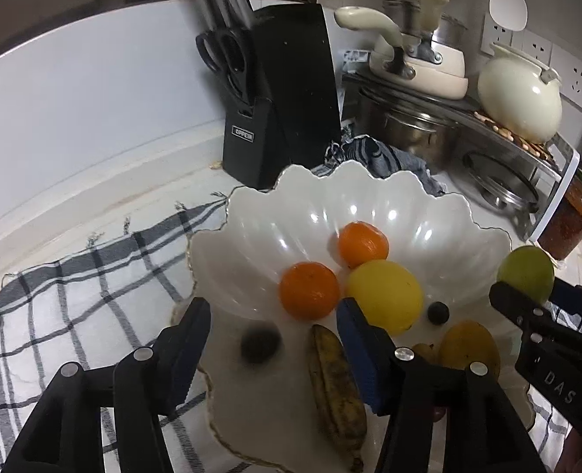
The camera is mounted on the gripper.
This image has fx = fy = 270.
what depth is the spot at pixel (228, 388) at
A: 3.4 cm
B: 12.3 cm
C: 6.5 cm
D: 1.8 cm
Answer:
B
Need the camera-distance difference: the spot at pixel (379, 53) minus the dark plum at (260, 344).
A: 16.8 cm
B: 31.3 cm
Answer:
A
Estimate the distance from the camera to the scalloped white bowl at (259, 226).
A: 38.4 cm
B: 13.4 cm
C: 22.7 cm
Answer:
C
